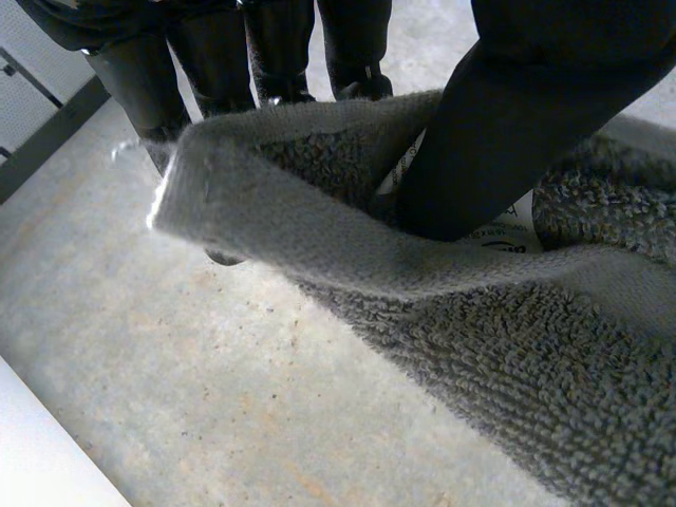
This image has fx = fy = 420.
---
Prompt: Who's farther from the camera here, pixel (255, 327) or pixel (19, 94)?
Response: pixel (19, 94)

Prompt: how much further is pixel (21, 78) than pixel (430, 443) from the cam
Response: 16.9 inches

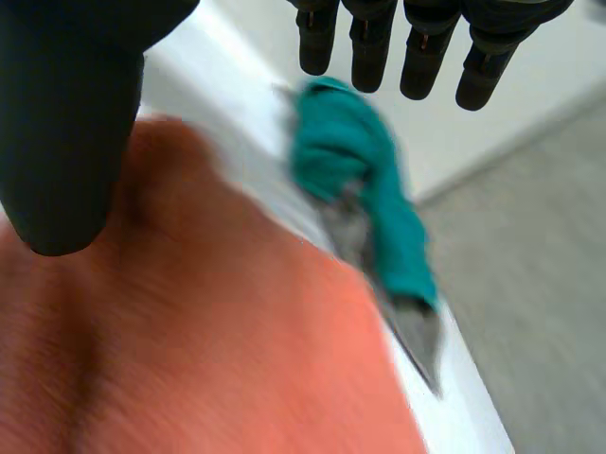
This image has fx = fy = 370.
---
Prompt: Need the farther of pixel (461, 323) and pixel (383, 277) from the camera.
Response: pixel (461, 323)

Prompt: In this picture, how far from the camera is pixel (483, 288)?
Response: 28.1 inches

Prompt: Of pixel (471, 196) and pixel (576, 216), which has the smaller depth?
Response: pixel (576, 216)

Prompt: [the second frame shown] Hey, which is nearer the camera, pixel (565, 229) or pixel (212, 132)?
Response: pixel (212, 132)

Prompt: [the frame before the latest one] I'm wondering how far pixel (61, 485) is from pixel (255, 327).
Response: 15.7 inches

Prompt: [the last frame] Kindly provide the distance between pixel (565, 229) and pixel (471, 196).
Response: 8.1 inches

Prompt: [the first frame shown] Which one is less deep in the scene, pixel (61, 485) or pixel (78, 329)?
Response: pixel (61, 485)

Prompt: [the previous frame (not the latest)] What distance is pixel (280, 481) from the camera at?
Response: 27.4 inches

